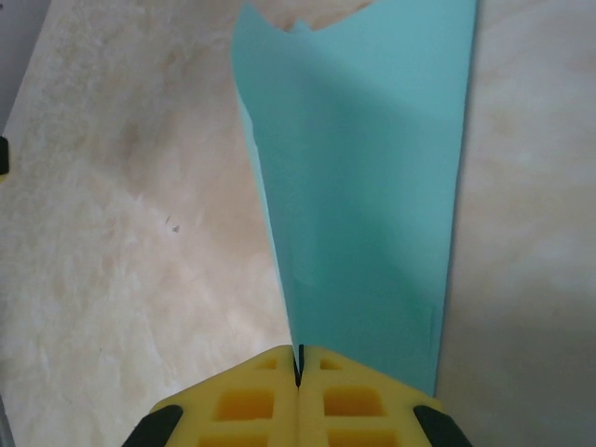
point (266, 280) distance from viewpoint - 5 in
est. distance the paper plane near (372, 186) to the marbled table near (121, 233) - 6 in
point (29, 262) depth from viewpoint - 11 in
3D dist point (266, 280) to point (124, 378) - 4 in
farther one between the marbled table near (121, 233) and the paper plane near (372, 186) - The marbled table
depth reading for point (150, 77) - 9 in
